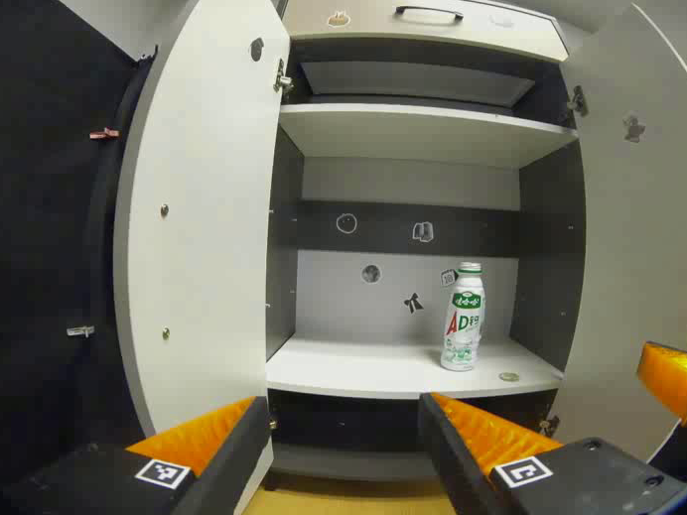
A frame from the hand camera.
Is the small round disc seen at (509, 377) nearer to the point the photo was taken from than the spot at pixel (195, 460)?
no
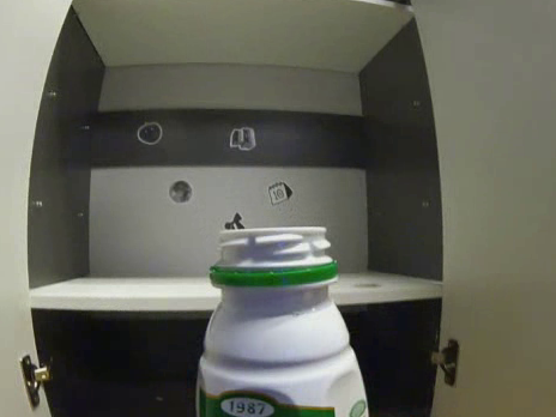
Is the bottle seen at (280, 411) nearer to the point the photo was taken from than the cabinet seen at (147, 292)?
yes
